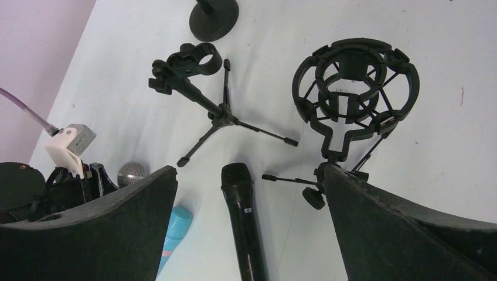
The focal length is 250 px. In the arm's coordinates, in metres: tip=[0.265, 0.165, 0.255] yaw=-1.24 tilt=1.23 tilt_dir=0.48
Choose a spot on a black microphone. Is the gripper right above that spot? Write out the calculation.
Black microphone: at (235, 175)
Going straight down, the gripper lands at: (314, 201)
Gap right in the picture ≈ -0.105 m
Gap up in the picture ≈ 0.038 m
Picture right, in the arm's axes = (cos(yaw), sin(yaw)) = (cos(-1.24), sin(-1.24)) = (0.325, -0.946)
Picture up, in the arm's axes = (-sin(yaw), cos(yaw)) = (0.946, 0.325)
Move = gap right * picture right + gap up * picture up = -0.105 * (0.325, -0.946) + 0.038 * (0.946, 0.325) = (0.002, 0.112) m
Target = tip + move = (0.265, 0.165) + (0.002, 0.112) = (0.267, 0.277) m
Distance to move = sqrt(0.002^2 + 0.112^2) = 0.112 m
Lined up (within 0.02 m)? 0.112 >= 0.02, so no
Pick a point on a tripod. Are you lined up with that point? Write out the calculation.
Tripod: at (181, 67)
Going straight down, the gripper lands at: (314, 201)
Gap right in the picture ≈ -0.096 m
Gap up in the picture ≈ 0.126 m
Picture right, in the arm's axes = (cos(yaw), sin(yaw)) = (cos(-1.24), sin(-1.24)) = (0.325, -0.946)
Picture up, in the arm's axes = (-sin(yaw), cos(yaw)) = (0.946, 0.325)
Move = gap right * picture right + gap up * picture up = -0.096 * (0.325, -0.946) + 0.126 * (0.946, 0.325) = (0.088, 0.132) m
Target = tip + move = (0.265, 0.165) + (0.088, 0.132) = (0.353, 0.297) m
Distance to move = sqrt(0.088^2 + 0.132^2) = 0.159 m
Lined up (within 0.02 m)? 0.159 >= 0.02, so no
